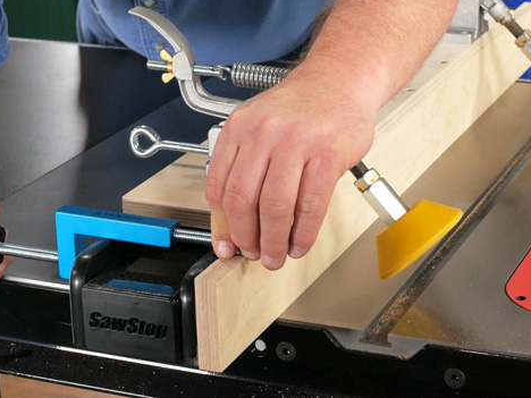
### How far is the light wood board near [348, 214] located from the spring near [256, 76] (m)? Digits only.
0.15

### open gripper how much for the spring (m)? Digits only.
0.02

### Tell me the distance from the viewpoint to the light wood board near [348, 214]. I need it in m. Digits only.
1.35

